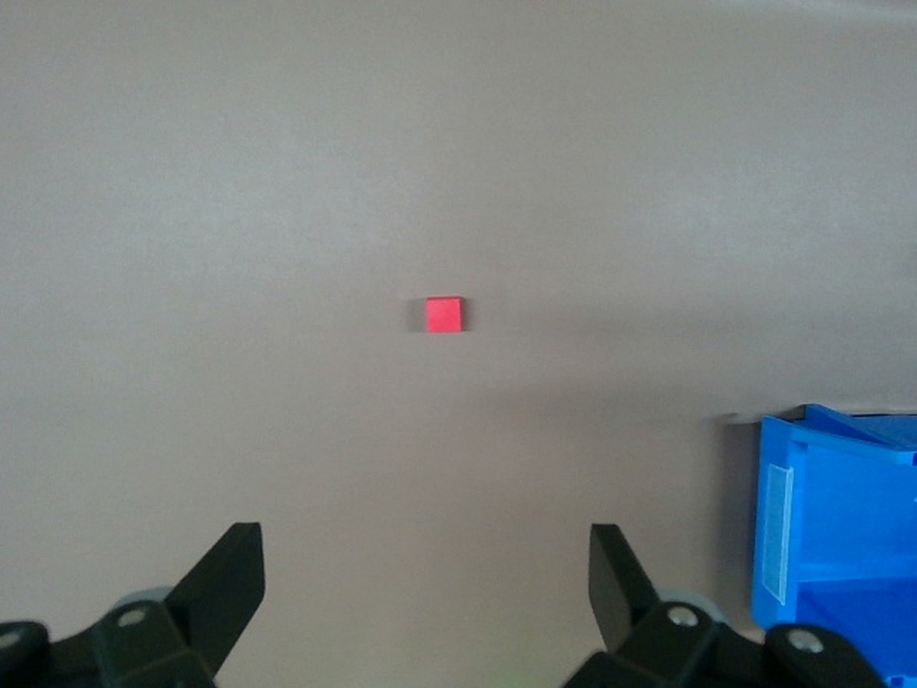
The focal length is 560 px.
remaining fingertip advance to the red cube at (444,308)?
Roughly 0.420 metres.
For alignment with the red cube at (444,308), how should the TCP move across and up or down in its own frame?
0.009 metres left, 0.068 metres up.
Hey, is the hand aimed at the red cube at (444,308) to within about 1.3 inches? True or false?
False.
